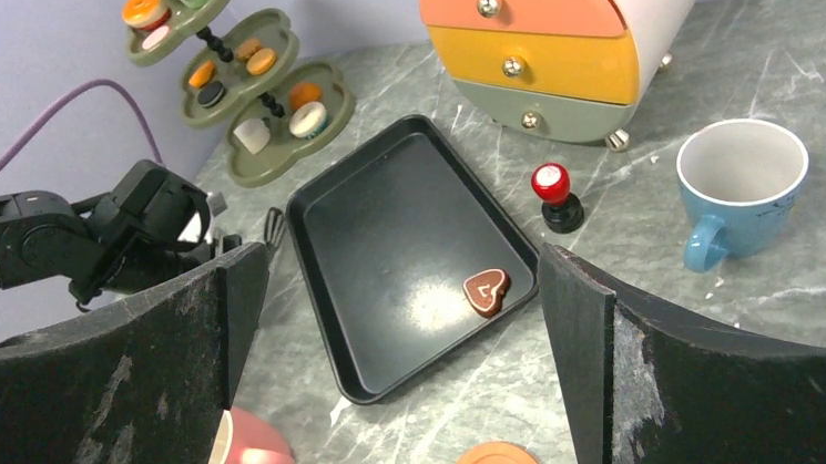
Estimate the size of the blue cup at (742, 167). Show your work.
True size: about 11.1 cm
Opposite edges: (739, 119), (750, 254)
Size in pixels = sqrt((750 - 739)^2 + (254 - 119)^2) = 135 px
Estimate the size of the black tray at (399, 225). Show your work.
True size: about 24.1 cm
Opposite edges: (314, 309), (489, 193)
Size in pixels = sqrt((489 - 314)^2 + (309 - 193)^2) = 210 px
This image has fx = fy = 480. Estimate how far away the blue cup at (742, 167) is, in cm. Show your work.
Depth = focal length * true size / size in pixels = 480 * 11.1 / 135 = 39.5 cm
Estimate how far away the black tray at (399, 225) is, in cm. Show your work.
Depth = focal length * true size / size in pixels = 480 * 24.1 / 210 = 55.1 cm
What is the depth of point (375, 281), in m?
0.566
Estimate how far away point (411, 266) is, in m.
0.557
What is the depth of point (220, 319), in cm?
11.4
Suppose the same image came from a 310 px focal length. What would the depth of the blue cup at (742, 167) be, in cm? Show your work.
Depth = focal length * true size / size in pixels = 310 * 11.1 / 135 = 25.5 cm
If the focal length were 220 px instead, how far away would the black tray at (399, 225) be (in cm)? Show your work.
Depth = focal length * true size / size in pixels = 220 * 24.1 / 210 = 25.2 cm
